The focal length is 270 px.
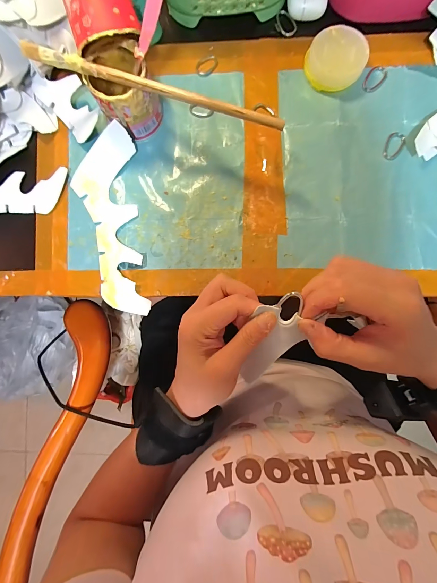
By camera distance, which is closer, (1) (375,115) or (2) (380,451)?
(2) (380,451)

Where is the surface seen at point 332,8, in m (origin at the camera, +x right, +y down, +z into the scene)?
(0.135, -0.336, 0.317)

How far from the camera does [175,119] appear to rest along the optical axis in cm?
32.9

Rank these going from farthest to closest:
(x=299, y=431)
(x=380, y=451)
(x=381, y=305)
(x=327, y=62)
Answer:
(x=327, y=62)
(x=299, y=431)
(x=380, y=451)
(x=381, y=305)

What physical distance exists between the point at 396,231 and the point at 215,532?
0.342 m

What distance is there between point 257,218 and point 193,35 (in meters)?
0.248

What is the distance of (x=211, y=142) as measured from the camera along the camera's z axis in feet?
1.071

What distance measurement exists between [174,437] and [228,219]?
24.1 cm

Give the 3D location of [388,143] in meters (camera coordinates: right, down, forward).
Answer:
(0.203, -0.177, 0.318)

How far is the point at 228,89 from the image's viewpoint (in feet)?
1.072

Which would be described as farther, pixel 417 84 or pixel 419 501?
pixel 417 84

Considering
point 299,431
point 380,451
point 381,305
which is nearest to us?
point 381,305

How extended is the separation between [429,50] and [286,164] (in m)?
0.214

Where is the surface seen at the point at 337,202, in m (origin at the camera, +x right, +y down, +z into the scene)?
(0.141, -0.106, 0.317)

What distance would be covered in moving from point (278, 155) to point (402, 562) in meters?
0.364

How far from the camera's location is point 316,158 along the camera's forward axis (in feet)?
1.044

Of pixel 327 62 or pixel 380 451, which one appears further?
pixel 327 62

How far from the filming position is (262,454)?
0.213m

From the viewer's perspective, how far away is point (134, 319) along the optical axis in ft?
1.684

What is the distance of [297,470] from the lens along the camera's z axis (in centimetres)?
20.3

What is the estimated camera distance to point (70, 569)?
0.231 m

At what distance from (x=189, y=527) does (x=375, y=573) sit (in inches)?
4.53

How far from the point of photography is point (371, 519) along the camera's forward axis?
175 mm
